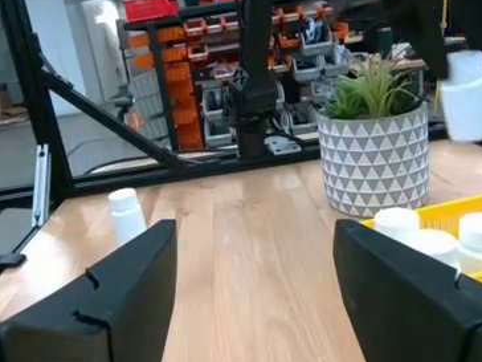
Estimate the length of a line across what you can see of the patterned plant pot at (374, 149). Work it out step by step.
Real span: about 12.4 cm
Opposite edges: (323, 167), (427, 157)
Apparent span = sqrt((427 - 323)^2 + (167 - 157)^2) = 104 px
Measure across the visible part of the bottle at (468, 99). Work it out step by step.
Real span: about 7.8 cm
Opposite edges: (459, 52), (476, 141)
Apparent span = sqrt((476 - 459)^2 + (141 - 52)^2) = 91 px
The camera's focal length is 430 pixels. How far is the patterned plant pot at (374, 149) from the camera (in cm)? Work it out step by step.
Distance = focal length * real span / apparent span = 430 * 12.4 / 104 = 51.3 cm
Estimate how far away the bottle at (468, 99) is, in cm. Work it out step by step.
Distance = focal length * real span / apparent span = 430 * 7.8 / 91 = 36.9 cm
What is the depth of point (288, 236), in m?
0.519
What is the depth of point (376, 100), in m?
0.502
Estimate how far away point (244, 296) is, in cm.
41.7
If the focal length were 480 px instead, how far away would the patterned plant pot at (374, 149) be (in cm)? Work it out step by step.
Distance = focal length * real span / apparent span = 480 * 12.4 / 104 = 57.2 cm
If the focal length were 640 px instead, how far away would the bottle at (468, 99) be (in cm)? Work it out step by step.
Distance = focal length * real span / apparent span = 640 * 7.8 / 91 = 54.9 cm
